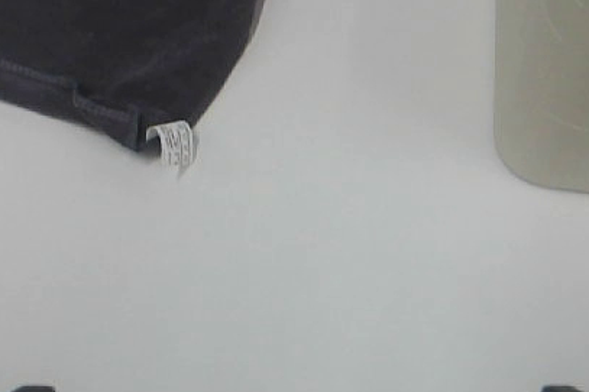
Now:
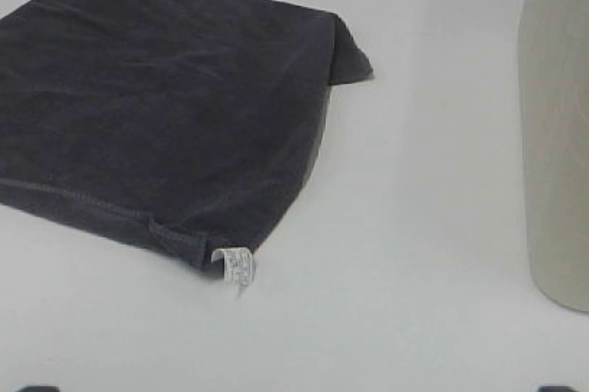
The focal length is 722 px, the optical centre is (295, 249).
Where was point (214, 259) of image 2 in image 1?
[149, 138]
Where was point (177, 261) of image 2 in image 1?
[107, 138]
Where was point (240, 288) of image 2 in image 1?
[181, 169]
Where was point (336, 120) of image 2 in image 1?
out of view
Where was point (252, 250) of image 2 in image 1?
[192, 124]
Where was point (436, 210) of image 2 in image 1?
[397, 68]
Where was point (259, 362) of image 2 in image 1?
[202, 253]
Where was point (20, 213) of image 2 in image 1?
out of view
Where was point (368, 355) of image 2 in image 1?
[318, 241]
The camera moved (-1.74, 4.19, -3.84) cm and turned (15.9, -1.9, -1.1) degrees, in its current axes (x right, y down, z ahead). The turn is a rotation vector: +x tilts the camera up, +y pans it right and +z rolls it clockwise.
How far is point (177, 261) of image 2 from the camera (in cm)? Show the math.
Same point in image 1: (107, 138)
Lens distortion: small
With the camera's turn undone = (107, 138) rotated by (-15.9, 1.9, 1.1) degrees = (133, 336)
Parallax in y = 336 - 261 = 75 px
Pixels from centre = 336 - 249 = 87 px
Depth = (focal length · move down - pixels from centre · move ahead) / parallax = (722 · 4.19 - 87 · (-3.84)) / 75 = (3025.18 - (-334.08)) / 75 = 3359.26 / 75 = 44.8 cm
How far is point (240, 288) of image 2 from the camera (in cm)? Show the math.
Same point in image 1: (181, 169)
Lens distortion: small
With the camera's turn undone = (181, 169) rotated by (-15.9, 1.9, 1.1) degrees = (204, 369)
Parallax in y = 369 - 288 = 81 px
Pixels from centre = 369 - 249 = 120 px
Depth = (focal length · move down - pixels from centre · move ahead) / parallax = (722 · 4.19 - 120 · (-3.84)) / 81 = (3025.18 - (-460.8)) / 81 = 3485.98 / 81 = 43.0 cm
